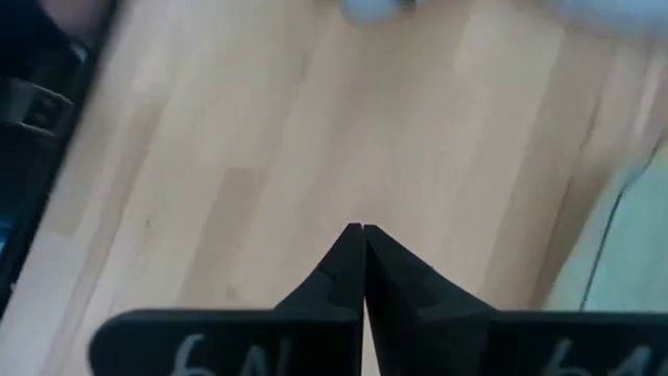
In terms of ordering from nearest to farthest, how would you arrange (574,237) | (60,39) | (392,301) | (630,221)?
(392,301) → (630,221) → (574,237) → (60,39)

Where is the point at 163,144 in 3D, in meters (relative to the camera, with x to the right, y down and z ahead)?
(-0.189, -0.048, 0.375)

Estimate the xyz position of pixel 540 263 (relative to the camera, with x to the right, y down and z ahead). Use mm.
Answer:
(192, 70, 315)

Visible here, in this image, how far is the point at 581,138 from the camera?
1.051 feet

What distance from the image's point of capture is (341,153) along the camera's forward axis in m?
0.349

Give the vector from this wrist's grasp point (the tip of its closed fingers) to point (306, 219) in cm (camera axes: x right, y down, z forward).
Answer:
(-3.9, 1.3, 23.8)

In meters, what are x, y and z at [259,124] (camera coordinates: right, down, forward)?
(-0.080, -0.068, 0.363)

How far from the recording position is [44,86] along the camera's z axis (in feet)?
1.155

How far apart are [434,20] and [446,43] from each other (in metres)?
0.028

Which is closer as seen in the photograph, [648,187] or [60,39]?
[648,187]

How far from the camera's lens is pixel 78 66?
38.4 cm

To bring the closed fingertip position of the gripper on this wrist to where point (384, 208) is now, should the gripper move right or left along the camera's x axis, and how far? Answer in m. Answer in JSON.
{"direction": "right", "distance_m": 0.040}

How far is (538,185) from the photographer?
32.2 cm

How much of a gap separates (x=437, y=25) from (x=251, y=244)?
0.297 metres

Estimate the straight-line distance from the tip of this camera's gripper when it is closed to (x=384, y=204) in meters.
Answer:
0.233

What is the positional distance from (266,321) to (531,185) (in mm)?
347

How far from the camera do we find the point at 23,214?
384 millimetres

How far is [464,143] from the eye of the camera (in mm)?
334

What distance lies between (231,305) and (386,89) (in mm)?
273

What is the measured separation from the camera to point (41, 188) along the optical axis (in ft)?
1.274

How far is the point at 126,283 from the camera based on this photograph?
14.36 inches

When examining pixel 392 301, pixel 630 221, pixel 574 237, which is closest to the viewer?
pixel 392 301

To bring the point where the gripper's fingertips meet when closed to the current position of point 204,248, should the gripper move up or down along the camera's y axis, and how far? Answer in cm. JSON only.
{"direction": "down", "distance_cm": 4.4}

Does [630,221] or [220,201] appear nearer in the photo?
[630,221]

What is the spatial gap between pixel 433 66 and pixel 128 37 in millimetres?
349

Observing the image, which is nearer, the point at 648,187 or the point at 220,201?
the point at 648,187

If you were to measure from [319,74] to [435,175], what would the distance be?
0.524ft
